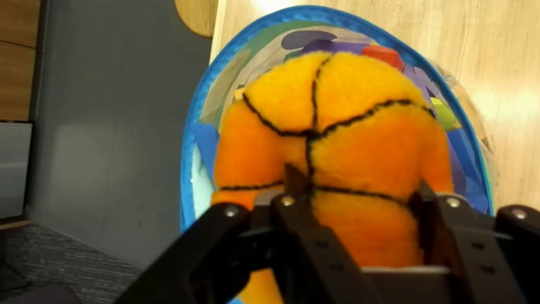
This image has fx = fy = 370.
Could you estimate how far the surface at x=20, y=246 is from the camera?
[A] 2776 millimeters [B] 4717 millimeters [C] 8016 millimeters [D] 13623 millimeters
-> [A]
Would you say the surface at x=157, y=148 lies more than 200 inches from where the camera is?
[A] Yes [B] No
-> [B]
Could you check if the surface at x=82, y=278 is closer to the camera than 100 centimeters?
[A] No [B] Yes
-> [A]
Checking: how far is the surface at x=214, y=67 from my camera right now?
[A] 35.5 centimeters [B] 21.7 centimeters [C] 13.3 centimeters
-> [A]
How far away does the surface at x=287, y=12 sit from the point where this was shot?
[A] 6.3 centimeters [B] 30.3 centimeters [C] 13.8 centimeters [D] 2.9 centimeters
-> [B]
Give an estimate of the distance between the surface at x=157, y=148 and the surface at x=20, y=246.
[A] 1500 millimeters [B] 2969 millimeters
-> [A]
